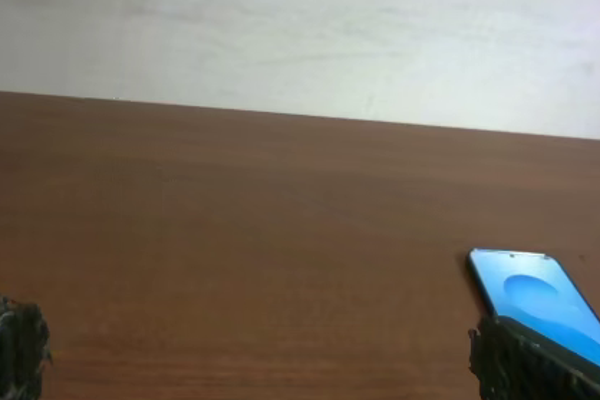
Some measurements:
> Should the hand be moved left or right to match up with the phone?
right
